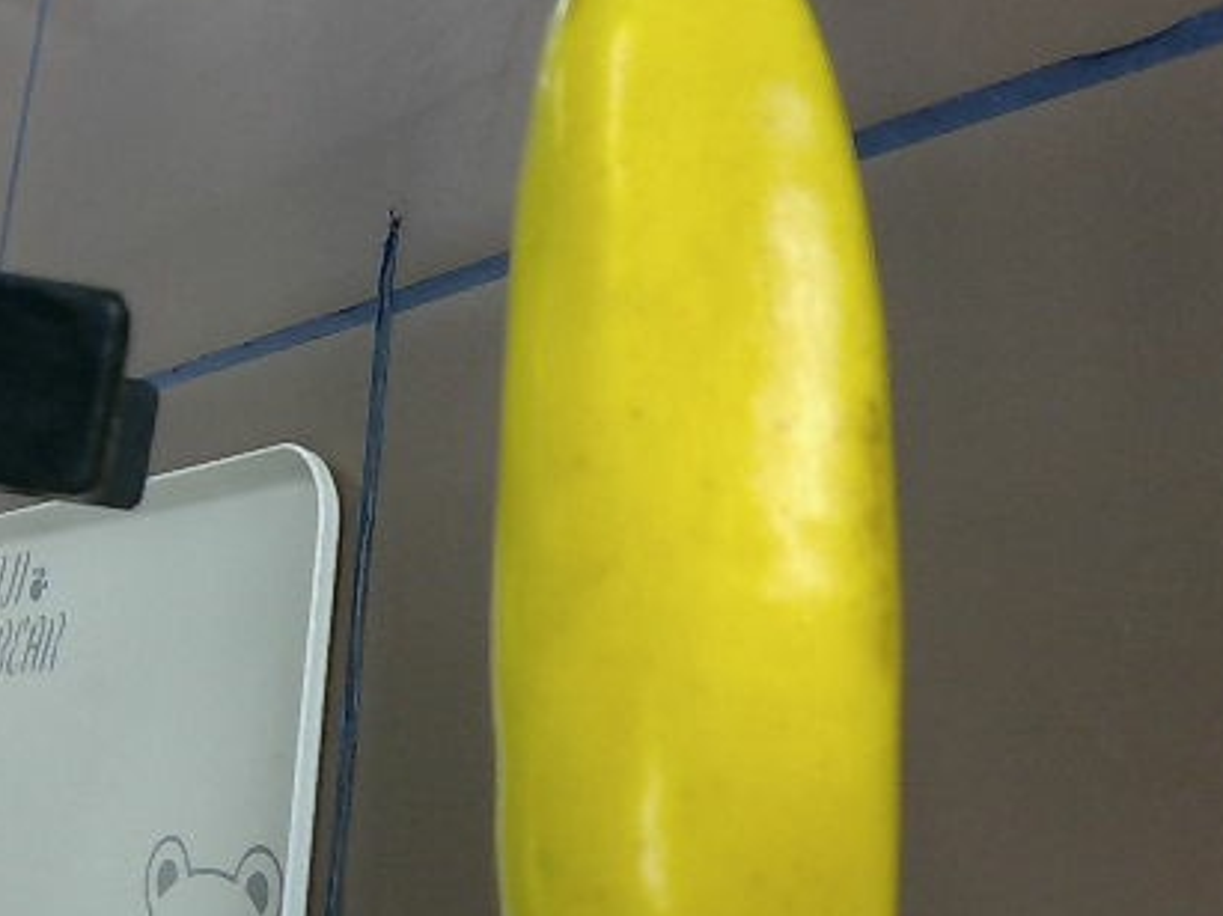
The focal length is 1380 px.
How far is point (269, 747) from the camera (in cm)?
54.0
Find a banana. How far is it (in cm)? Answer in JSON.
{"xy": [694, 533], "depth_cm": 11.1}
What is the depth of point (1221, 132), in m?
0.325
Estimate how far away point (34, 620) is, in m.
0.711
